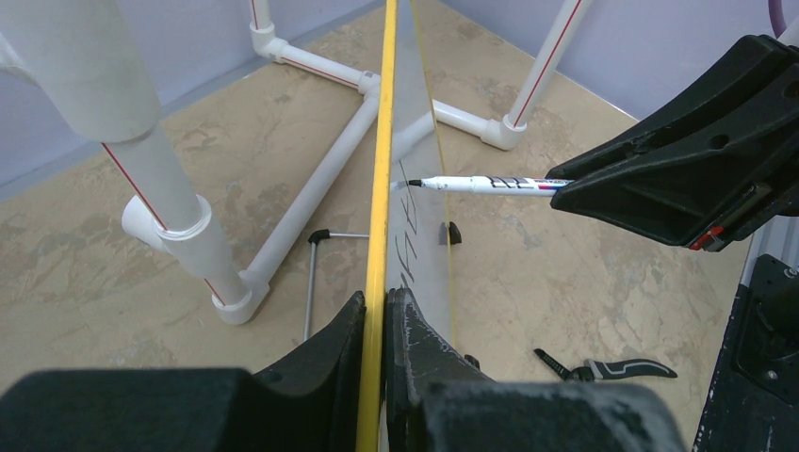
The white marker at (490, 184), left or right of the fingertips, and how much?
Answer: right 5 cm
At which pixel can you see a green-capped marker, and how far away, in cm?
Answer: I can't spot any green-capped marker.
